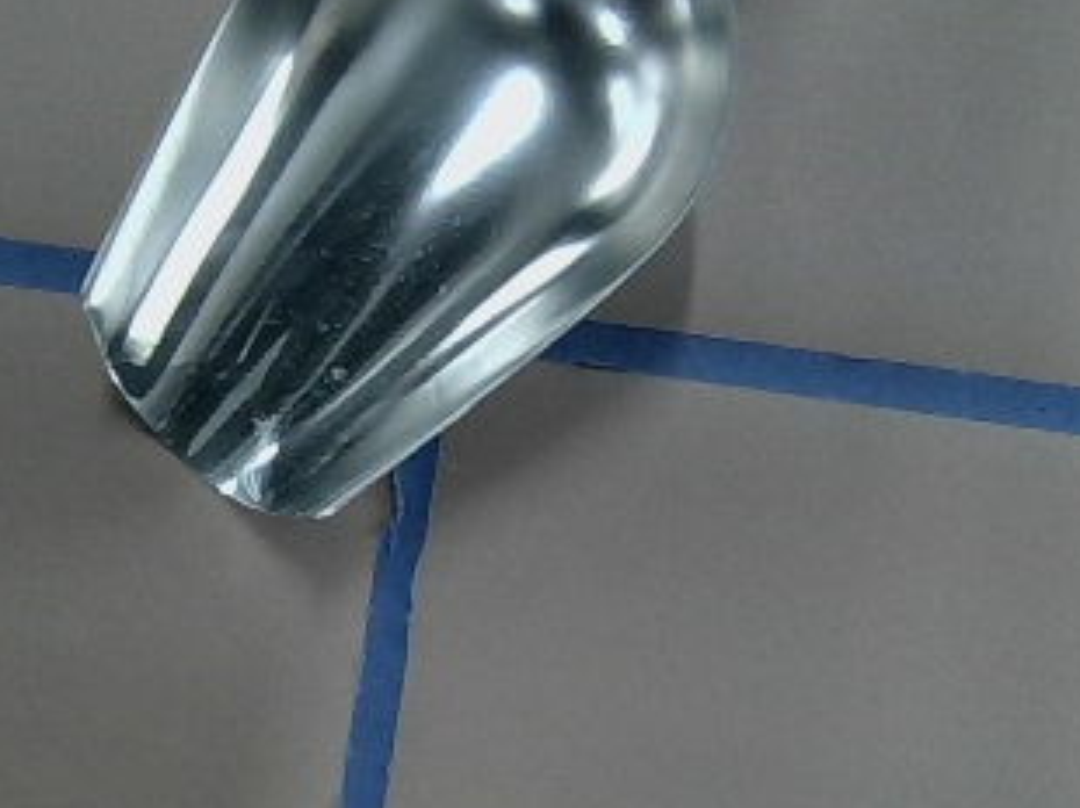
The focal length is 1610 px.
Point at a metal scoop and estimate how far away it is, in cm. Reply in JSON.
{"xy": [405, 179], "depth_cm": 32.8}
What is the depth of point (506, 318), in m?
0.328
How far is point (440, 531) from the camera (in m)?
0.351
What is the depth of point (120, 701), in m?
0.356
